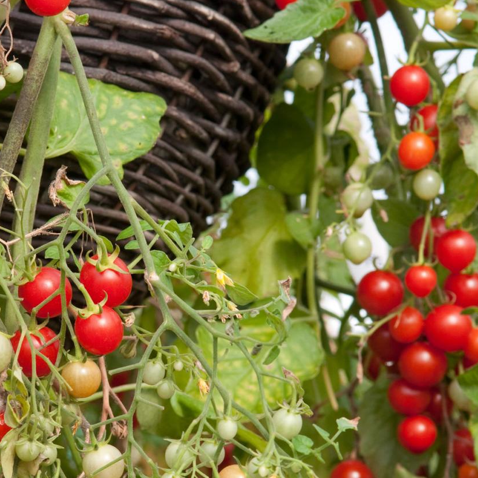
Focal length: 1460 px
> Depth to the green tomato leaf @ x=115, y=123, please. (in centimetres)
Approximately 66.4 centimetres
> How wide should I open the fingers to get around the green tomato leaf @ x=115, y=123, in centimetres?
Approximately 4.2 centimetres
